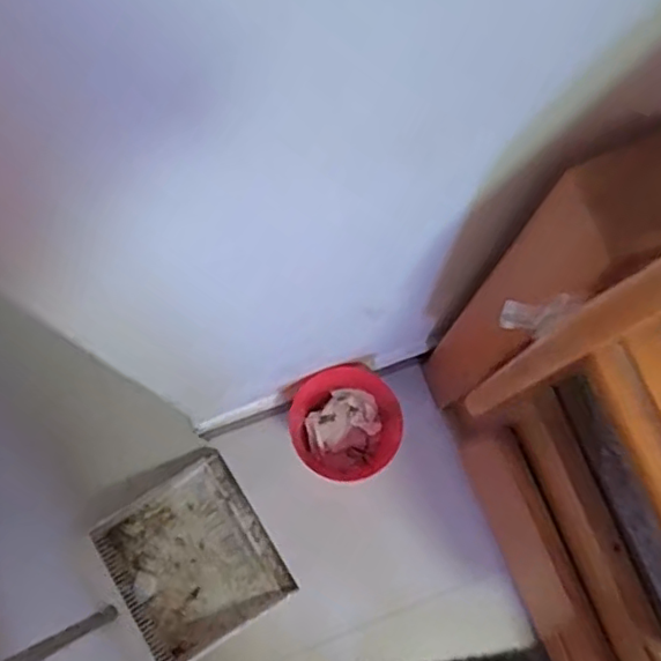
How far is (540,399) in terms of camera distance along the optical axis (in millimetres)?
740

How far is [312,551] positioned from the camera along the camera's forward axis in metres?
0.984

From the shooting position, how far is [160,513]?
1.002 meters

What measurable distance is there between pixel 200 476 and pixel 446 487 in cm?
36.3

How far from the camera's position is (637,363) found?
0.405m

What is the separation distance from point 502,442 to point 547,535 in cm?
11.9

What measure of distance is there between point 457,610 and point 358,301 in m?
0.513

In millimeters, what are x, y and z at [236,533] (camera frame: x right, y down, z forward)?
(-140, 301, 1009)

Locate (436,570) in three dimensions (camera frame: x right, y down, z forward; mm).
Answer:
(151, 343, 971)

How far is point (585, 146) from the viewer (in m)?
0.427

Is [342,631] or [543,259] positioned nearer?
[543,259]

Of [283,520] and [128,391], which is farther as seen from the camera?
[128,391]

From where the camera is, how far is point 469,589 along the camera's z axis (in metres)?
0.971

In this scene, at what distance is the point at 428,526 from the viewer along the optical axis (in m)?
0.974

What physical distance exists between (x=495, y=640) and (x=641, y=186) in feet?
2.486

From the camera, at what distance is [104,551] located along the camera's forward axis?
0.988 m

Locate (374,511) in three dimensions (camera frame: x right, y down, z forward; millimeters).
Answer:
(64, 261, 979)

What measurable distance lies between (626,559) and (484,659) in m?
0.402

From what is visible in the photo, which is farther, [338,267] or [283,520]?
[283,520]

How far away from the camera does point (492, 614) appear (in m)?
0.966

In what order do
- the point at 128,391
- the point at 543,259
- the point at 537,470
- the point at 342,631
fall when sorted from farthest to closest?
the point at 128,391 > the point at 342,631 > the point at 537,470 > the point at 543,259

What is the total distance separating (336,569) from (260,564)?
0.389 feet

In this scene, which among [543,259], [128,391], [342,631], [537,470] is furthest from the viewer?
[128,391]
